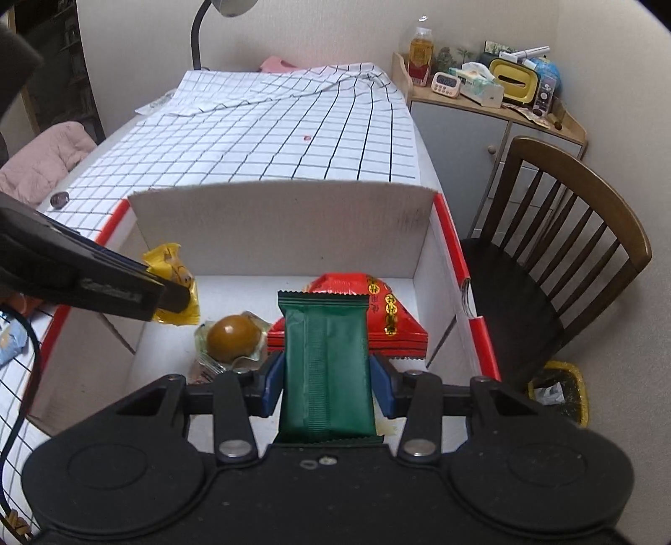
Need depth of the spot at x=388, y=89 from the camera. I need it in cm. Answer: ~70.1cm.
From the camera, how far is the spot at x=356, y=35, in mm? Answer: ~785mm.
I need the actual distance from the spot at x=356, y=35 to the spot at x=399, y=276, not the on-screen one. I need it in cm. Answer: ~94.8cm.
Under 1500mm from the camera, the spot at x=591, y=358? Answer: Yes.
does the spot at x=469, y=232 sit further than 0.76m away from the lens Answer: Yes.
